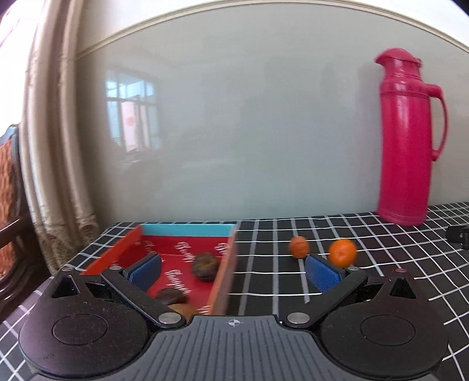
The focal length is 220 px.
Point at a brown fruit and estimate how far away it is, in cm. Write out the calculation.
Location: (298, 246)
Edges: (299, 236), (299, 258)
Size in the image = 258 - 236 = 22 px
True size ≈ 3.4 cm
Distance from the camera = focal length × true size / size in the image = 220 × 3.4 / 22 = 34.0 cm
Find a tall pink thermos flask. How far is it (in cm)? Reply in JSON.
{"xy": [406, 114], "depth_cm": 31.1}
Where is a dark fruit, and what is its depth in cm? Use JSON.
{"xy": [205, 265], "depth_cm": 28.8}
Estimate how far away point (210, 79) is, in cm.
44.6
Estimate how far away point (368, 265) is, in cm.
27.6
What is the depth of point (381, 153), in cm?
43.8
